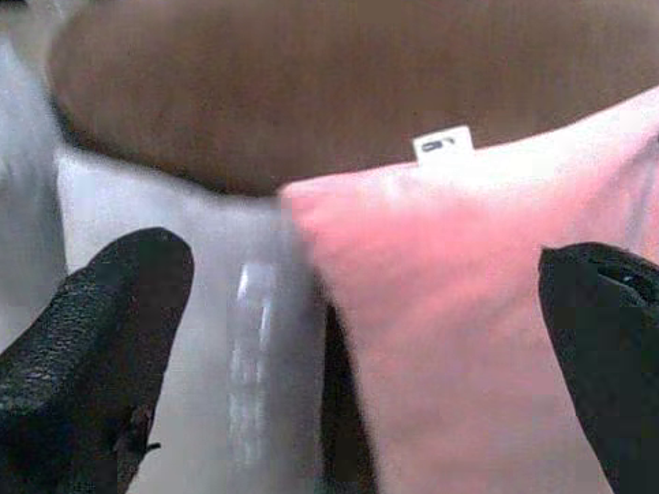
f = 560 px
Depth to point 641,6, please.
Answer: Around 0.447 m
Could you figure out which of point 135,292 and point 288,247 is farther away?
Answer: Point 288,247
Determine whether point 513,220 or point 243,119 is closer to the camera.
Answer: Point 513,220
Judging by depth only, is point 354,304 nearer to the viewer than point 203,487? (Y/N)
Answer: Y
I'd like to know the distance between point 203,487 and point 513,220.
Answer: Around 0.282 m
